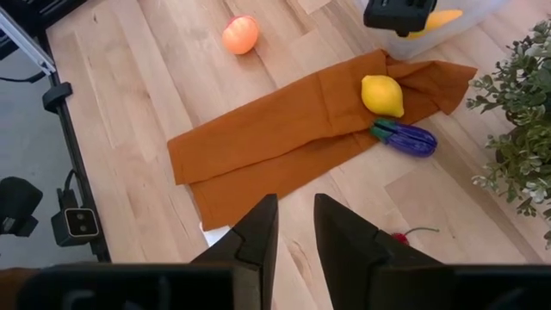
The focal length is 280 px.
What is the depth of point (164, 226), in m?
0.391
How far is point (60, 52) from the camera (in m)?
0.529
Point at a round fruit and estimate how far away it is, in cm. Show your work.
Pixel: (239, 35)
Opposite edges: (229, 52), (253, 17)
Apparent size = sqrt((253 - 229)^2 + (52 - 17)^2) = 42 px
Real size ≈ 5.9 cm
Distance from the camera = focal length * real size / apparent size = 280 * 5.9 / 42 = 39.3 cm
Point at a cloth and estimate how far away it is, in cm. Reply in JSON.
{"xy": [293, 139], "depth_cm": 36.7}
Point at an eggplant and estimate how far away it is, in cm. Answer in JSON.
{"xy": [406, 139], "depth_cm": 32.1}
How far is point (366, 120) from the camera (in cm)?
34.5
